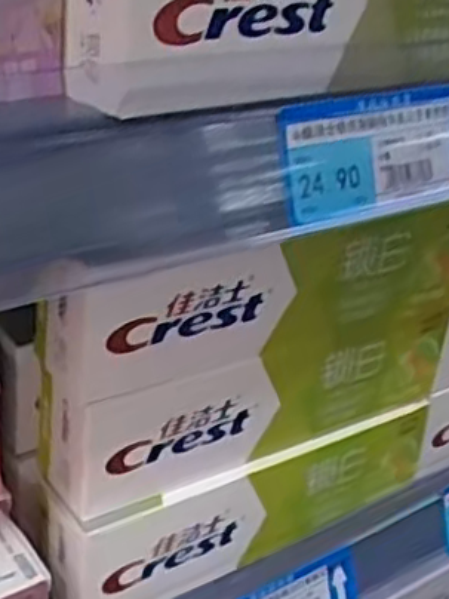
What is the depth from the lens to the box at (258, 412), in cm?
38.8
